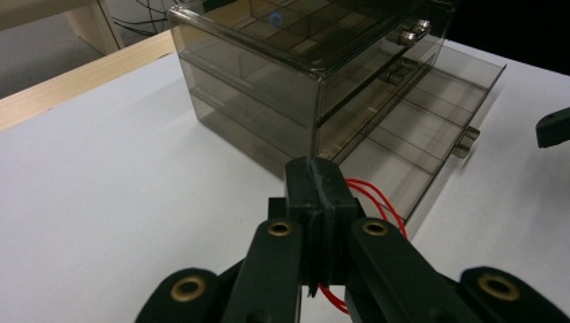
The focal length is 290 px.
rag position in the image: Not in this picture
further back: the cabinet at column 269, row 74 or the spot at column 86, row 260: The spot at column 86, row 260
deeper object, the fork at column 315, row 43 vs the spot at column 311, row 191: Not in view
